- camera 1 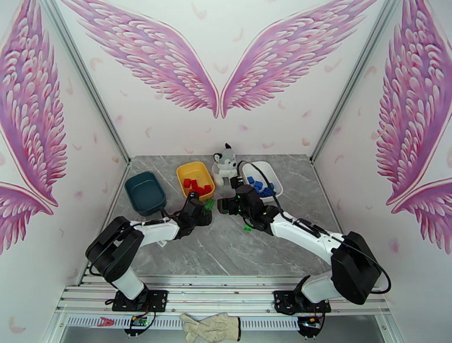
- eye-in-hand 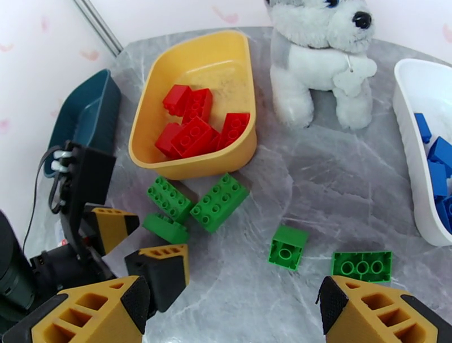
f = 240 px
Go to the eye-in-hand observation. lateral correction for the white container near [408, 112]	Right.
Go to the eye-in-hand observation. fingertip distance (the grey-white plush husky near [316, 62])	22cm.
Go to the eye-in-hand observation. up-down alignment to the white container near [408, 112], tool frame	5cm up.
